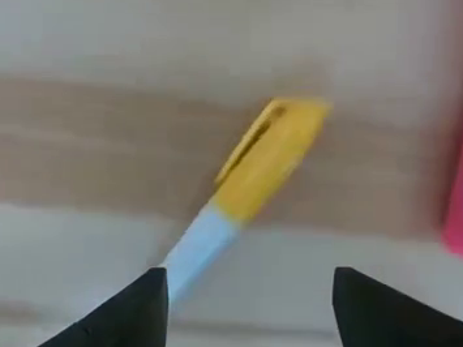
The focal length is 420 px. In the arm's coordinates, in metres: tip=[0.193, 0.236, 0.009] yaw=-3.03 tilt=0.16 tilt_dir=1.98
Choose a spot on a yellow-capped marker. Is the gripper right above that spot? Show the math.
Yellow-capped marker: at (251, 181)
Going straight down, the gripper lands at: (241, 236)
Offset right in the image ≈ 0.000 m
Offset up in the image ≈ 0.020 m
Image right, in the arm's axes = (cos(yaw), sin(yaw)) = (cos(-3.03), sin(-3.03)) = (-0.994, -0.111)
Image up, in the arm's axes = (-sin(yaw), cos(yaw)) = (0.111, -0.994)
Move = offset right × image right + offset up × image up = 0.000 × (-0.994, -0.111) + 0.020 × (0.111, -0.994) = (0.002, -0.020) m
New position = tip + move = (0.193, 0.236) + (0.002, -0.020) = (0.195, 0.216) m
Length of the move = √(0.002² + (-0.020)²) = 0.02010 m
Lined up (within 0.02 m)? 0.02010 ≥ 0.02, so no
